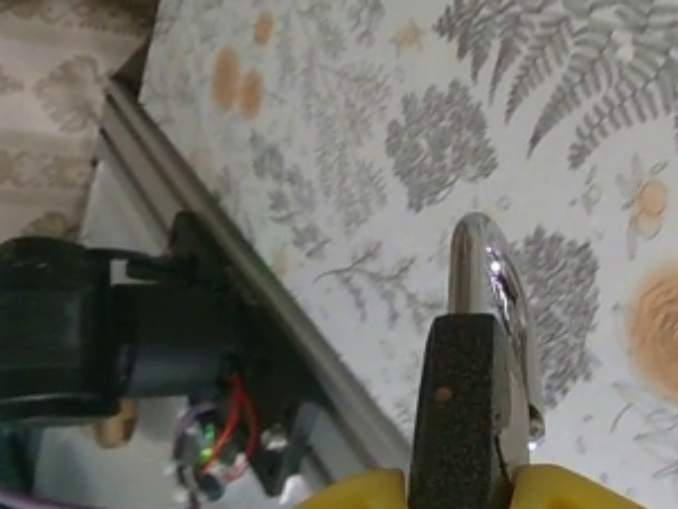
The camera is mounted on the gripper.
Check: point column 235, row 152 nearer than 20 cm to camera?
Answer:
no
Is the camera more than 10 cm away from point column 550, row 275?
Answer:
yes
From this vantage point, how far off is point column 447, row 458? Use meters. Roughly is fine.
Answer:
0.09 m
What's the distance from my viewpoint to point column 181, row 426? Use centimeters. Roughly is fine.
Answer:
58 cm
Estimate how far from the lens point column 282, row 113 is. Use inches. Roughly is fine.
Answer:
19 in
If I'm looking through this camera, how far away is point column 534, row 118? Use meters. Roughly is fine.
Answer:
0.31 m
